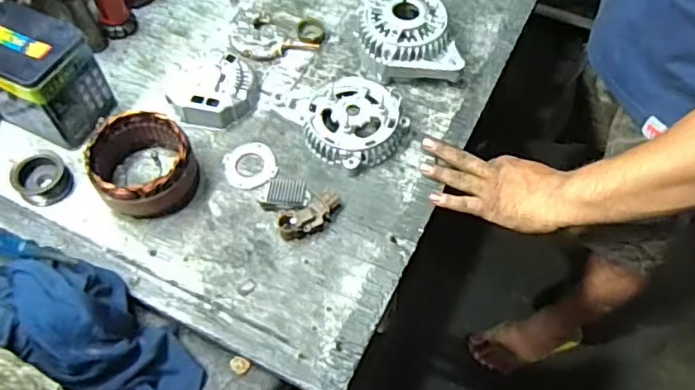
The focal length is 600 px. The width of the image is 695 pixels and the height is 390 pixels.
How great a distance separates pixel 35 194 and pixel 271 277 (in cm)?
29.9

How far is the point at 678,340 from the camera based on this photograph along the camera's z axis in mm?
1506

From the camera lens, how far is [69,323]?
57.2 cm

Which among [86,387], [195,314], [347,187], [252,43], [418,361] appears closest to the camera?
[86,387]

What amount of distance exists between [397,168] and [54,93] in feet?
1.33

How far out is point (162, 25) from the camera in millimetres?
853

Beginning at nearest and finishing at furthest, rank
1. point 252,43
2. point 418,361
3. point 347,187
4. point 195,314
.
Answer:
point 195,314 → point 347,187 → point 252,43 → point 418,361

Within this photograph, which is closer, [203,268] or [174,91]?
[203,268]

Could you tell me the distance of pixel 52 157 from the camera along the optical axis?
703 mm

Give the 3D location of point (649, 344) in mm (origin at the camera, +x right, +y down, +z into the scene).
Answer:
(757, 377, 1501)

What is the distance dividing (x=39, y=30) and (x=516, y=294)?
1282 mm

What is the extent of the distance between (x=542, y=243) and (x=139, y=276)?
115.4 centimetres

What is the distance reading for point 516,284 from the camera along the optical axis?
62.31 inches

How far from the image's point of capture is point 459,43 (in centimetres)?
84.3

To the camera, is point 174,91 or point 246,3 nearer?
point 174,91

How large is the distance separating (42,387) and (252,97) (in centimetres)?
47.8

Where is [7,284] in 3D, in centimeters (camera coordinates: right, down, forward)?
(-33.7, 8.9, 59.1)

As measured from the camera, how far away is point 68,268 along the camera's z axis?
605 mm

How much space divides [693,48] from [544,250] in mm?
896

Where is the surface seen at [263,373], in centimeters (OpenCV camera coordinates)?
(-8.9, 19.0, 63.5)

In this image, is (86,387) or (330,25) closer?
(86,387)

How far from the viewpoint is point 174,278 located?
26.11 inches

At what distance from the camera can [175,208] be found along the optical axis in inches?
27.43
